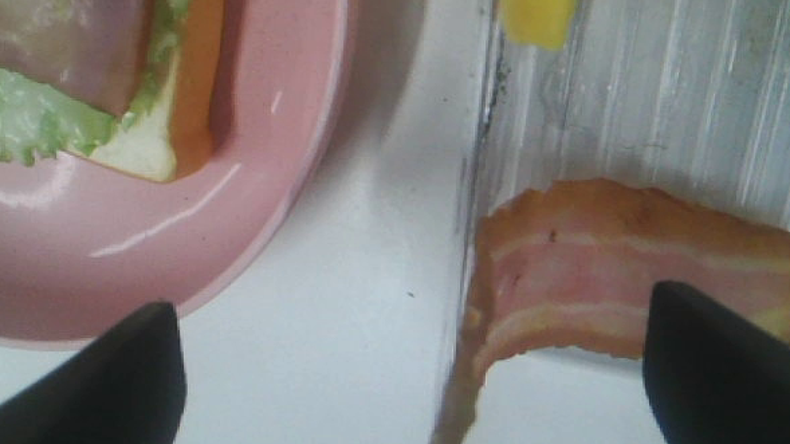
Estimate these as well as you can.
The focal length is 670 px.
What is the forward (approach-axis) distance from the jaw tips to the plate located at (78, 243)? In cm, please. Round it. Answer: 8 centimetres
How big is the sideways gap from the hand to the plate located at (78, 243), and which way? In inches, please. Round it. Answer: 4 inches left
